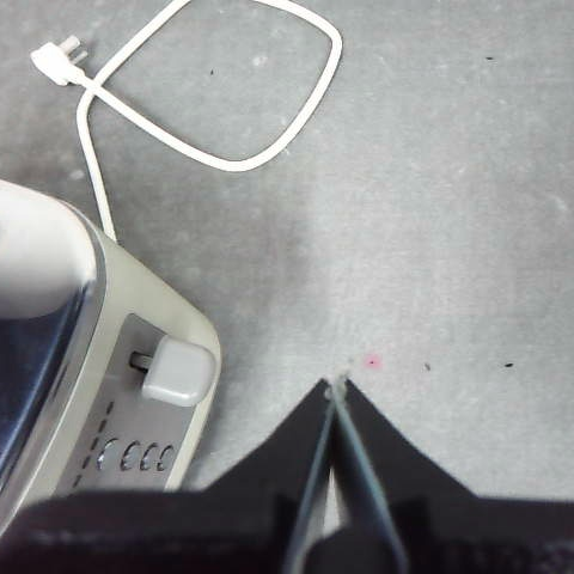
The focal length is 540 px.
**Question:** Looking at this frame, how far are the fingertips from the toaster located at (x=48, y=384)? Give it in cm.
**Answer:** It measures 12.0 cm.

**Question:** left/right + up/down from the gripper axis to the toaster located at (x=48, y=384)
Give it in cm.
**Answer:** The sideways and vertical offset from the gripper's axis to the toaster located at (x=48, y=384) is 10.4 cm to the left and 3.0 cm down.

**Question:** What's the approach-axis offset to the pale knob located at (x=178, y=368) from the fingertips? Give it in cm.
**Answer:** The pale knob located at (x=178, y=368) is 8.2 cm ahead.

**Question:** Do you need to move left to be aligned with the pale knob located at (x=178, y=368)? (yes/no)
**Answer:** Yes.

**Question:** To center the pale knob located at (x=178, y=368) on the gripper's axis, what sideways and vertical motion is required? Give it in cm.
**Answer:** To center the pale knob located at (x=178, y=368) on the tool axis, the gripper moves 6.9 cm to the left and 4.1 cm down.

